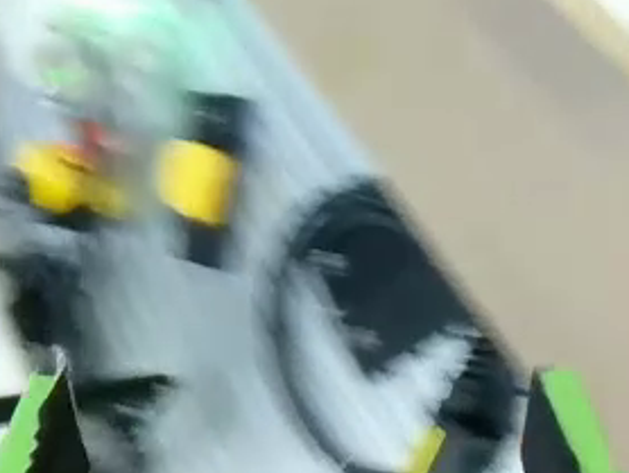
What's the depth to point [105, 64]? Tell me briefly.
Around 79.1 cm.
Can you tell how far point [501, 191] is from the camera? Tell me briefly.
It's roughly 38.1 cm from the lens.
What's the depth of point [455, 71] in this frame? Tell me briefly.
Somewhere near 39.6 cm.
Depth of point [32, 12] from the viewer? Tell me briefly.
73.9 cm from the camera.
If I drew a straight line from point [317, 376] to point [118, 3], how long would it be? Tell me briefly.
It comes to 41.2 cm.
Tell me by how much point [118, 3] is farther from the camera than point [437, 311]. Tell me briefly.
Estimated 21.0 cm.
